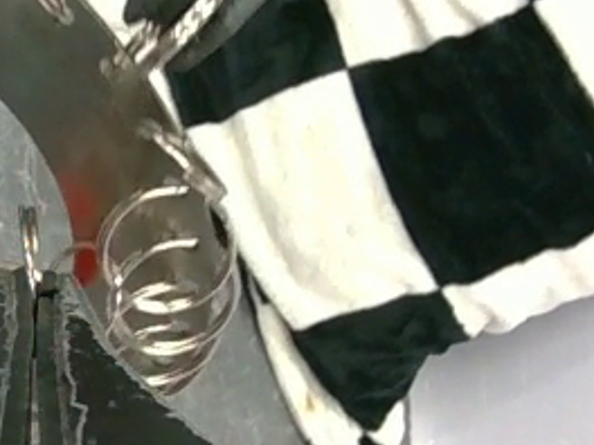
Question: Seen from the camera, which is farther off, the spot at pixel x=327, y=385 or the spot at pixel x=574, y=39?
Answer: spot at pixel x=327, y=385

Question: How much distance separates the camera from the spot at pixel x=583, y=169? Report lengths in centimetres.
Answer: 66.4

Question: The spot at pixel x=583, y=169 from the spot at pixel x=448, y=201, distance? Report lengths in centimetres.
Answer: 8.1

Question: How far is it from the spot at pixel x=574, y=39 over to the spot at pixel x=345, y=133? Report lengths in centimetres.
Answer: 14.5

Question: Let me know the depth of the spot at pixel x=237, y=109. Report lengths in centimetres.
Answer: 68.1

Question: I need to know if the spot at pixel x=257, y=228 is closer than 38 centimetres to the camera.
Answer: No

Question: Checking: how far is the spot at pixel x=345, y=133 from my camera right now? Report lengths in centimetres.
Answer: 66.4

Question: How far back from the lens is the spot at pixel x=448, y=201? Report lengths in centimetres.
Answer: 66.7

